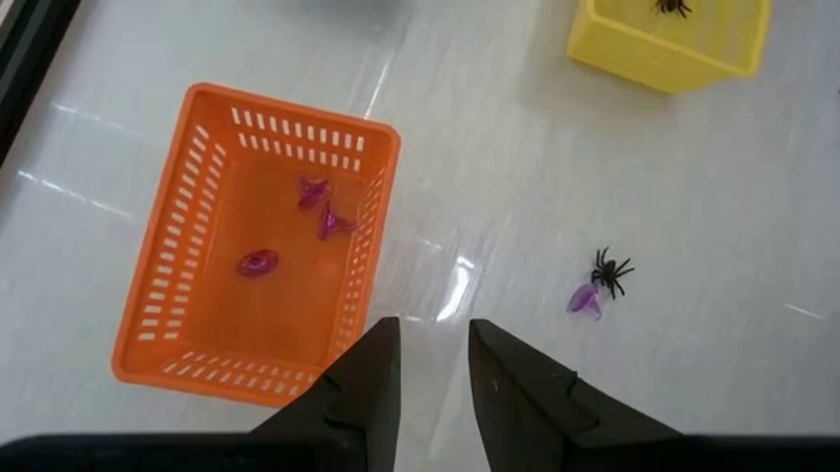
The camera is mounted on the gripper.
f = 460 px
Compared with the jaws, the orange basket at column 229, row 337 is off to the left.
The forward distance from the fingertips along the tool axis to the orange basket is 14.4 centimeters.
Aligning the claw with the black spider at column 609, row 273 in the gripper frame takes 13.3 centimeters to the right and 5.8 centimeters down.
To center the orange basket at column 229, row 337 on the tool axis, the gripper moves 11.0 centimeters to the left and 8.1 centimeters down.
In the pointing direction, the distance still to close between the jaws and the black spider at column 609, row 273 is 18.9 centimeters.
